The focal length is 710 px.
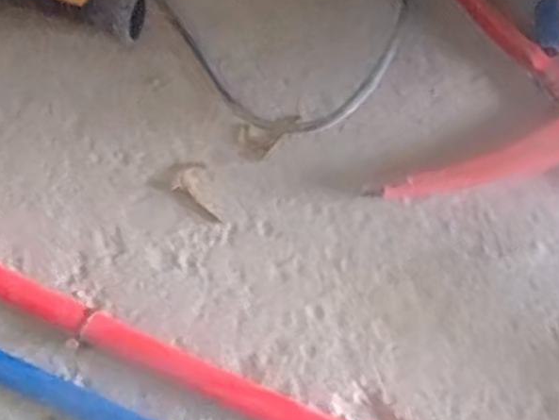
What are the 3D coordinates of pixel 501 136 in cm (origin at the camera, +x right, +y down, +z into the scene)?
(16.1, -5.4, 51.2)

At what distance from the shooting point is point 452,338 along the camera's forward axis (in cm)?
48.9

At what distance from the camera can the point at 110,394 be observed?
1.585 feet

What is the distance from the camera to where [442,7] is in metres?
0.558

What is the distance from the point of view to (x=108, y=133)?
20.96 inches

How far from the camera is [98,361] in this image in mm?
489

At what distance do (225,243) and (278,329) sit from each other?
0.070m

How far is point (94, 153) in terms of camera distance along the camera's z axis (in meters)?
0.528

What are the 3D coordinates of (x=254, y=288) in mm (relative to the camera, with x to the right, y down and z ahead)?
(-17, 53, 499)

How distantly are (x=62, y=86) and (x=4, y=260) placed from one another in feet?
0.451

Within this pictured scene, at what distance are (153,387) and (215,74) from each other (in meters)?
0.232

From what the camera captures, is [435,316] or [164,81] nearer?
[435,316]

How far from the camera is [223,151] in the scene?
0.525m

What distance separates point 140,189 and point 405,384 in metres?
0.228

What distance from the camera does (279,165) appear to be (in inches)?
20.43

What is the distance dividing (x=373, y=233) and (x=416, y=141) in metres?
0.078

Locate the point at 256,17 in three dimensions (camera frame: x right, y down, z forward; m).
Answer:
(-0.018, -0.155, 0.562)

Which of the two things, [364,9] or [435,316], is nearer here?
[435,316]

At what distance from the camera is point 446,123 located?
52.8 cm

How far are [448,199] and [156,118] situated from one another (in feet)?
0.734

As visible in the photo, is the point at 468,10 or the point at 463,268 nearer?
the point at 463,268
